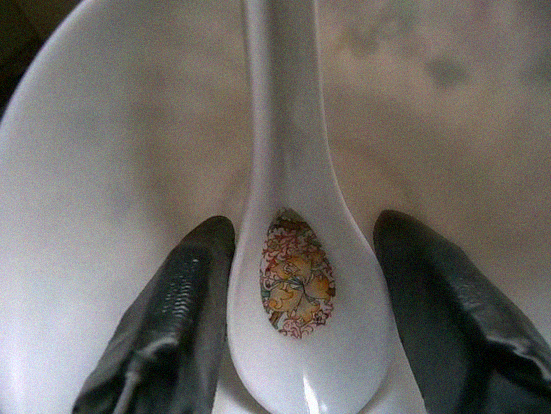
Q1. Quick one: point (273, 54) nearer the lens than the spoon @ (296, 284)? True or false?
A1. true

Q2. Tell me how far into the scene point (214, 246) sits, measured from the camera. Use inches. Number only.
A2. 3.1

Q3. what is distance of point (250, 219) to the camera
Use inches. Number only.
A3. 3.6

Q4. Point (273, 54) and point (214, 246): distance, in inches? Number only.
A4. 1.8

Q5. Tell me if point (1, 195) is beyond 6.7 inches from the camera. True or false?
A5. false

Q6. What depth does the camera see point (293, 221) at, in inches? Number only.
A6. 3.9

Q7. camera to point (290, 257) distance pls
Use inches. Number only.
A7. 4.1

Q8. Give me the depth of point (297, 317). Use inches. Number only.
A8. 4.1

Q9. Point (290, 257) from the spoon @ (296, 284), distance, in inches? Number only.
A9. 0.3

